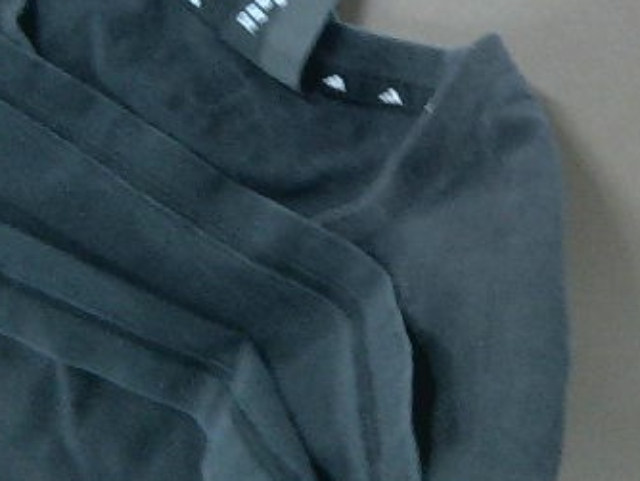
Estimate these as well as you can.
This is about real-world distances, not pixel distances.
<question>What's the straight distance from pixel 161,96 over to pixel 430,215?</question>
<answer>around 10.7 cm</answer>
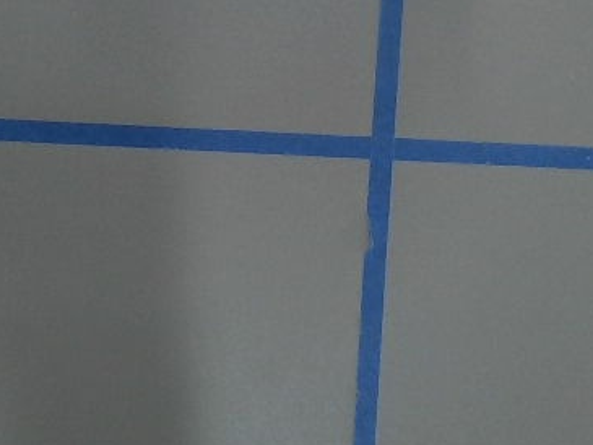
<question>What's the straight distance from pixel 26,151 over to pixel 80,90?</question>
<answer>around 3.7 cm</answer>
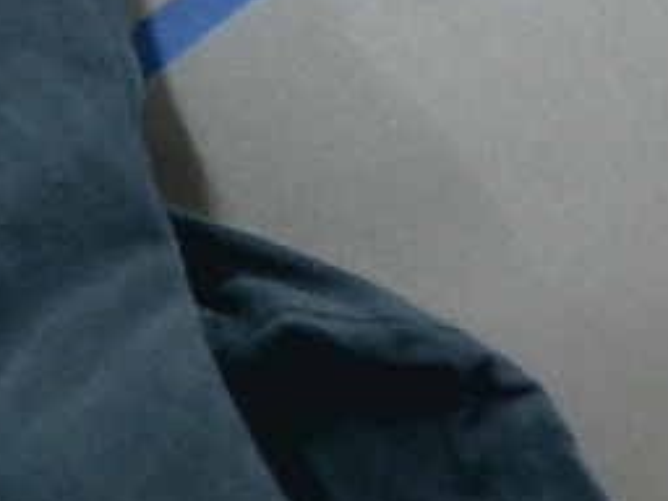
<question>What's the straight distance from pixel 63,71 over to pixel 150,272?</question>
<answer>around 3.8 cm</answer>
